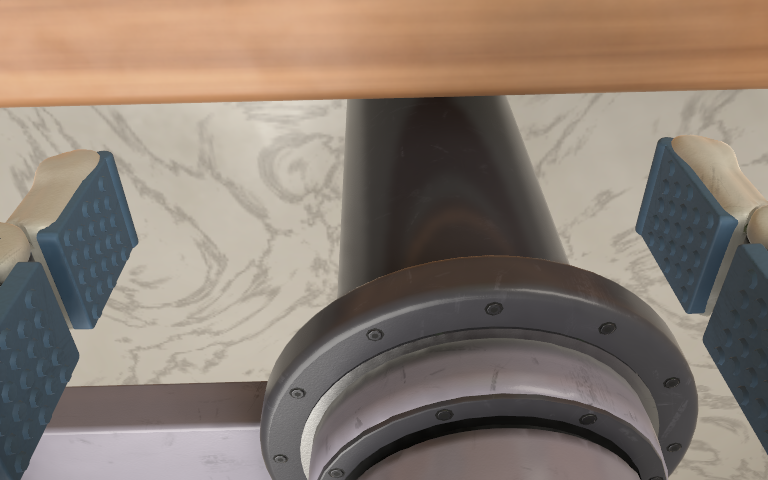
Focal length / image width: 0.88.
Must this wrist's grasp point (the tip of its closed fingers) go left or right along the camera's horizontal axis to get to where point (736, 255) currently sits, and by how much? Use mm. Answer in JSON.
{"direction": "right", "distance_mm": 55}

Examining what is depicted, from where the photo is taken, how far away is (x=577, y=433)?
0.718 ft

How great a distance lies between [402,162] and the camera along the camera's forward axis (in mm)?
338

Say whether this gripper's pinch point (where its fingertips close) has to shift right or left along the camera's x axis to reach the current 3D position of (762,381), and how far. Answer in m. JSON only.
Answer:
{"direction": "right", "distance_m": 0.056}

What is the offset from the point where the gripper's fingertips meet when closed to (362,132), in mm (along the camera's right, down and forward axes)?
(-13, -52, 257)

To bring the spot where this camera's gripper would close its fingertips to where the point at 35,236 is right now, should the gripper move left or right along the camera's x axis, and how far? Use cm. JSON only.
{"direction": "left", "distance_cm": 5.8}

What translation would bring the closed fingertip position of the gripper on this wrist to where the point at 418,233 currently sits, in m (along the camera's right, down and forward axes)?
(0.014, 0.008, 0.148)

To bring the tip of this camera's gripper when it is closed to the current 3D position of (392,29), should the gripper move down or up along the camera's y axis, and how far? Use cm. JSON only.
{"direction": "up", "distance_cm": 7.2}

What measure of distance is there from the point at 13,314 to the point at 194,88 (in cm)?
19.6

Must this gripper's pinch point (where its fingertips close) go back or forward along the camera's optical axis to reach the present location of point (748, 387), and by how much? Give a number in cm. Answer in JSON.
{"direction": "back", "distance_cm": 3.5}

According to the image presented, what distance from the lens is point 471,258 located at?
0.742 feet

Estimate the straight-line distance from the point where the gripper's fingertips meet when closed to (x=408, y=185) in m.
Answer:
0.180

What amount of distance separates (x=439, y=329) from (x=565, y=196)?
1112mm

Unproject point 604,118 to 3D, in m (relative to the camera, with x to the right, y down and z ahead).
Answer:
(0.385, -0.212, 1.182)

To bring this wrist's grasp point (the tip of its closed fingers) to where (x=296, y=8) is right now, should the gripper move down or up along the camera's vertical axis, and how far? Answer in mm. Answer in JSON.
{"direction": "up", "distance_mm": 78}

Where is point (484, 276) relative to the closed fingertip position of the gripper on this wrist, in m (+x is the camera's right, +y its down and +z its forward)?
(0.032, 0.022, 0.079)

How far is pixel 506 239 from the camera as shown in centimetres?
28.2

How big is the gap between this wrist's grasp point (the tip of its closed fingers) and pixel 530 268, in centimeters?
9.8

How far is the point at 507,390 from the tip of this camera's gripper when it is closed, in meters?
0.096

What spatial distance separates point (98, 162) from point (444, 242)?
170 mm
